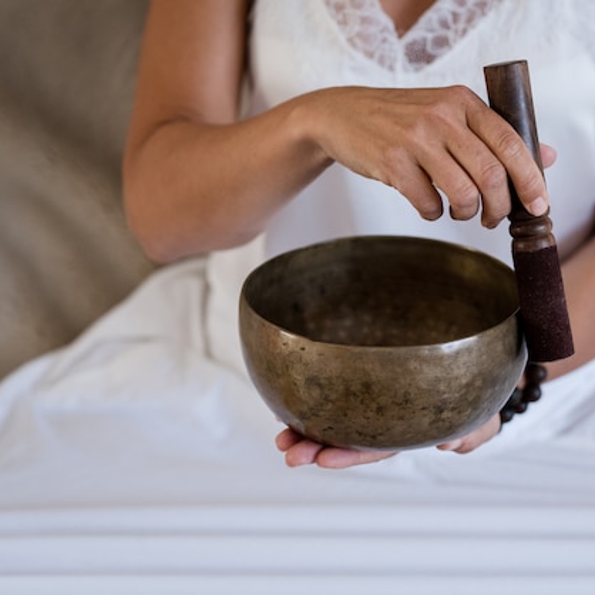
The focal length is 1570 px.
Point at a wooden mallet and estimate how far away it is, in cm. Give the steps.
Position in the image: (533, 228)
Edge pixels: (507, 63), (550, 359)
Size in pixels = √((550 - 507)² + (359 - 63)²) = 299 px
Real size ≈ 18.2 cm
Depth = focal length · real size / size in pixels = 1570 · 18.2 / 299 = 95.6 cm
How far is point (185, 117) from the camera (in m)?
1.261
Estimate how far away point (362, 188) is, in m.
1.306
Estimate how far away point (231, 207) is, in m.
1.163
